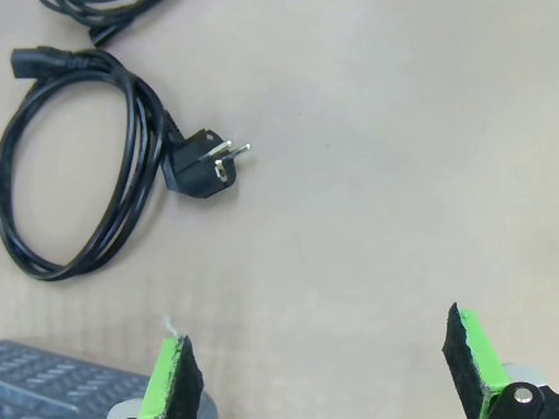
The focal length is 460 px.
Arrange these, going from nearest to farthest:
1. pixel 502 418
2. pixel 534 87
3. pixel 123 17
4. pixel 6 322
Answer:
pixel 502 418, pixel 534 87, pixel 123 17, pixel 6 322

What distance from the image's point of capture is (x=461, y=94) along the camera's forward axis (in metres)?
0.27

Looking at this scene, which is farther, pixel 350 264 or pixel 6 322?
pixel 6 322

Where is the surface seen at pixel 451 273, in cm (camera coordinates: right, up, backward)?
(10.5, -3.9, -26.7)

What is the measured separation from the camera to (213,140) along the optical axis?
267 millimetres

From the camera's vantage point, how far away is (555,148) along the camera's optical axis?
25.6 centimetres

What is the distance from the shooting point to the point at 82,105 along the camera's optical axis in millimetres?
303

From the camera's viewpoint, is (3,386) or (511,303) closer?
(3,386)

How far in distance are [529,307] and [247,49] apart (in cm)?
24.7

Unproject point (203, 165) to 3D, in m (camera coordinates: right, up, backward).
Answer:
(-0.044, 0.025, -0.260)

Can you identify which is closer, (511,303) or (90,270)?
(511,303)

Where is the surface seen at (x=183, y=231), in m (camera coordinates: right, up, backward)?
(-0.062, -0.014, -0.292)

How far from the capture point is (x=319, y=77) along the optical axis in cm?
27.9

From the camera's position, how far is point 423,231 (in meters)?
0.27

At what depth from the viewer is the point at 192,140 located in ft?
0.87

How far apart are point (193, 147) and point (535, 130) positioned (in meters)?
0.21

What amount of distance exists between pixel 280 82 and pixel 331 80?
3.2 centimetres

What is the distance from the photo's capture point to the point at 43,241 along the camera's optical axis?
308mm

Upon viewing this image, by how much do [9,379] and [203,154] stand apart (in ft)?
0.62

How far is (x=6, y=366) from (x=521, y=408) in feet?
0.99

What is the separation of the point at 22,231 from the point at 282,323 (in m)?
0.21

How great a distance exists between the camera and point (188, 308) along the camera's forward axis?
291mm

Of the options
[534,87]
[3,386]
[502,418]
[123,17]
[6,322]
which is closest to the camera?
[502,418]
